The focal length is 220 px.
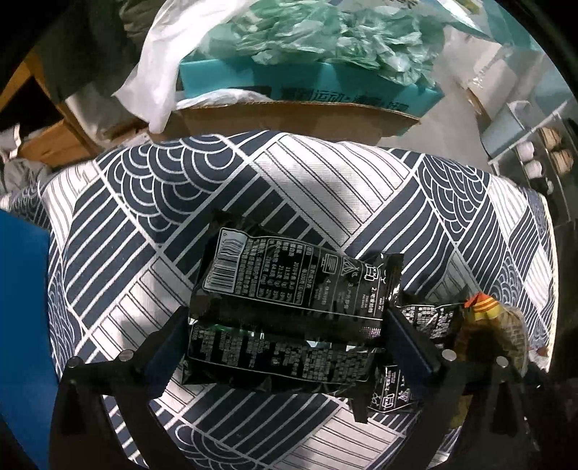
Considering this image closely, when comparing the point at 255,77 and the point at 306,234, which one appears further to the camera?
the point at 255,77

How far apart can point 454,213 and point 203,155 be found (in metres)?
0.18

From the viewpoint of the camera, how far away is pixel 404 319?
8.9 cm

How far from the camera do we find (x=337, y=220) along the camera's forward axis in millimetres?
128

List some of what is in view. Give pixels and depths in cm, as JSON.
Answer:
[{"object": "white plastic bag", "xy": [162, 72], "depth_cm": 15.6}, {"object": "black snack packet", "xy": [289, 307], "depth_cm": 9.4}, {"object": "patterned tablecloth", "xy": [324, 181], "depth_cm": 12.4}, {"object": "teal box", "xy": [324, 83], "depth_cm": 19.8}, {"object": "cardboard box", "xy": [289, 119], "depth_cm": 25.1}]

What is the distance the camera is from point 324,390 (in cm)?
9.2

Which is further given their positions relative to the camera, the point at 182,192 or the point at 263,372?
the point at 182,192

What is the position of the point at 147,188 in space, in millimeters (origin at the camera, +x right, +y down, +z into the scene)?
(-84, -33, 111)

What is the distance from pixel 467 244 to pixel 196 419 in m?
0.24

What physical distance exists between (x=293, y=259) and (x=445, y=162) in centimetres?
14.9

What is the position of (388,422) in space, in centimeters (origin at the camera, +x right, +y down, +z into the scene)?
(7.7, 13.7, 11.5)

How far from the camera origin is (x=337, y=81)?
195 millimetres

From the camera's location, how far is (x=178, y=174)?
0.370 feet

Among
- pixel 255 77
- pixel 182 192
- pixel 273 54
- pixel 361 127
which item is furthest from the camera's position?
pixel 361 127

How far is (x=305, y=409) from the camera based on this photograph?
111 millimetres

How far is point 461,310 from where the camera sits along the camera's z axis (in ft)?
0.31

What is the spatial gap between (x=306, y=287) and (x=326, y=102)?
9.17 inches

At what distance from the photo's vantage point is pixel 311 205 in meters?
0.13
